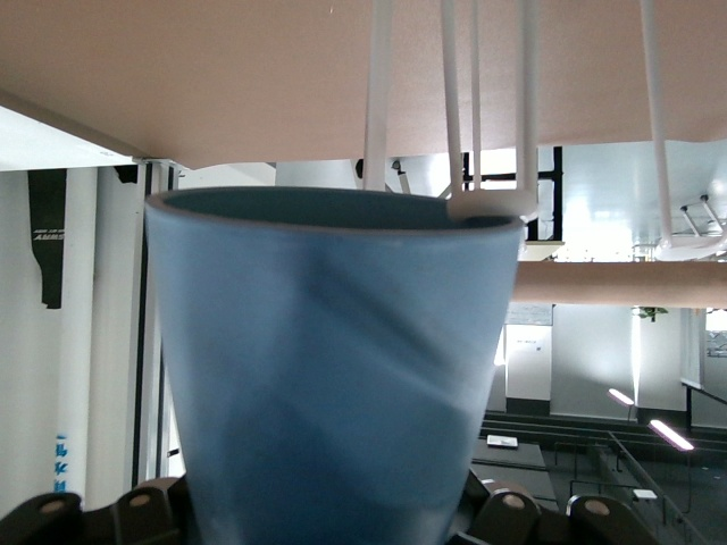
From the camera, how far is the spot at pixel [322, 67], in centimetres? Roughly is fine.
About 33 centimeters
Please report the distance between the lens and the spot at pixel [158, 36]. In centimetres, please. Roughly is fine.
About 30 centimeters
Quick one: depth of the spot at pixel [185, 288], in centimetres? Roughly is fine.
About 7 centimeters
